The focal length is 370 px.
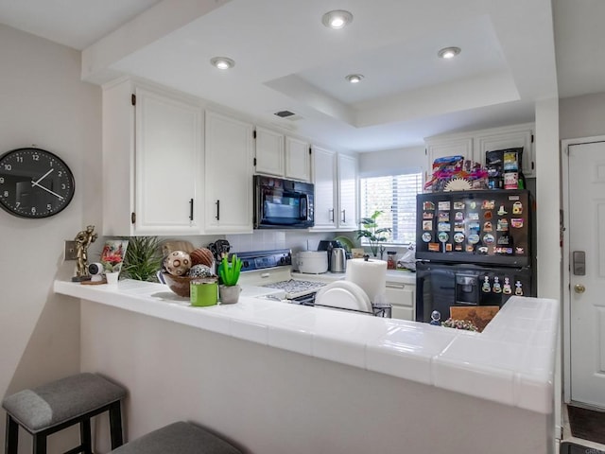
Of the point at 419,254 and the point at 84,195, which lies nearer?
the point at 84,195

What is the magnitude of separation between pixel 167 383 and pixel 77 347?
3.26 feet

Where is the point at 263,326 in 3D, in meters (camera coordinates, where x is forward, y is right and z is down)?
(1.16, -0.12, 0.32)

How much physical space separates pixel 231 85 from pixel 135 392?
1.83m

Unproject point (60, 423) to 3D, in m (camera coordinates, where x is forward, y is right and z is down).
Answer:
(1.57, -1.04, 0.84)

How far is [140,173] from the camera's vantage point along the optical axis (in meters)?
2.22

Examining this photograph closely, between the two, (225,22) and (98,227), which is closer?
(225,22)

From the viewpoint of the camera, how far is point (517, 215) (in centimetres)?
262

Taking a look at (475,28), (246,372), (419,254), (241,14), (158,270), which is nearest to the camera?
(246,372)

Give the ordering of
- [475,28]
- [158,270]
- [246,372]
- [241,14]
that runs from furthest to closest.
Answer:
1. [158,270]
2. [475,28]
3. [241,14]
4. [246,372]

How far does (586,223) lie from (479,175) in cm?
85

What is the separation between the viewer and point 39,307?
2.06 m

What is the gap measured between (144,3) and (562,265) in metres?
3.33

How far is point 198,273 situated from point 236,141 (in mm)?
1635

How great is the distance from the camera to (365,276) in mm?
2113

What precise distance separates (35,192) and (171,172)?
74 cm

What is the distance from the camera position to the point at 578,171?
2818mm

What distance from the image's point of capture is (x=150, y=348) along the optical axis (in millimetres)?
1689

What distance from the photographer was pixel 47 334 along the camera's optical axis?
6.90 feet

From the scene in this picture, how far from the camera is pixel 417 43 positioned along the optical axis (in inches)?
85.3

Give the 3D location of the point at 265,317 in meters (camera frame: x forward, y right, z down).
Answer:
(1.25, -0.13, 0.31)

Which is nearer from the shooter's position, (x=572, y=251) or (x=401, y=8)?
(x=401, y=8)

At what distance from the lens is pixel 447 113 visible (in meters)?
2.84
